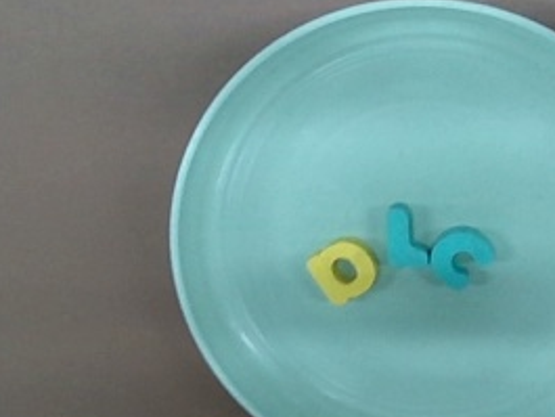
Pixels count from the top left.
<question>distance camera the point at (302, 105)
Use metres. Digits only.</question>
<answer>0.318</answer>
<question>distance camera the point at (61, 124)
Use metres. Digits only.</question>
<answer>0.352</answer>
<question>Depth of the point at (187, 237) from the viewer? Use metres. Digits only.</question>
<answer>0.330</answer>
<question>In terms of distance to the camera, which is greater: the green plate at pixel (434, 89) or the point at (30, 210)?</question>
<answer>point at (30, 210)</answer>
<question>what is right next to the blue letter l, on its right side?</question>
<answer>a blue piece shaped like a letter c is right next to it.</answer>
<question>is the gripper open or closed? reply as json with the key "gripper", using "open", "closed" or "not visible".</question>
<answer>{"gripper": "not visible"}</answer>
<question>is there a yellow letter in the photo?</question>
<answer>yes, there's a yellow letter that looks like a d.</answer>
